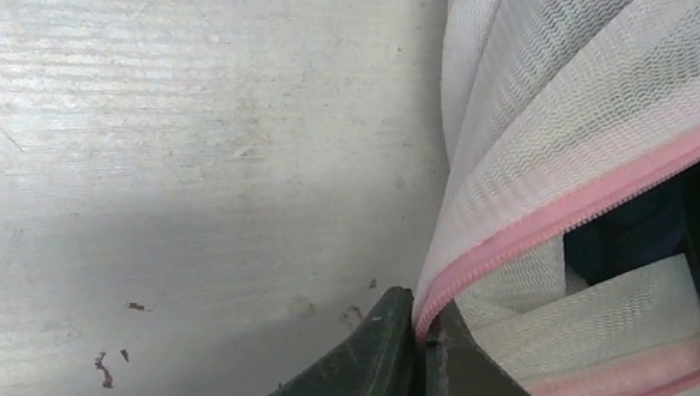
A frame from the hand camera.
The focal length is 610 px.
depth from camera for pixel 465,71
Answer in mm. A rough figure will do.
Approx. 161 millimeters.
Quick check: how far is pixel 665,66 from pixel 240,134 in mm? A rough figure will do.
Approx. 101 millimeters.
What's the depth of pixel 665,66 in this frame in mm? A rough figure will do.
Approx. 118 millimeters.
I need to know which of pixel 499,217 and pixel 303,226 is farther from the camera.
Pixel 303,226.
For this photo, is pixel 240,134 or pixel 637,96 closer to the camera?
Pixel 637,96.
